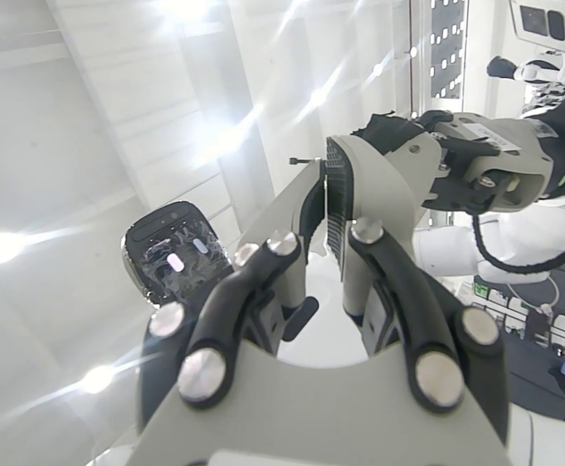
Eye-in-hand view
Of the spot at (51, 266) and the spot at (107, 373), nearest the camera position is the spot at (51, 266).
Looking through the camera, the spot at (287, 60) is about 5.16 meters away.
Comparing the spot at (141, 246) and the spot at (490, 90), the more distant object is the spot at (490, 90).
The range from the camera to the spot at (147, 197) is 5.06 meters.
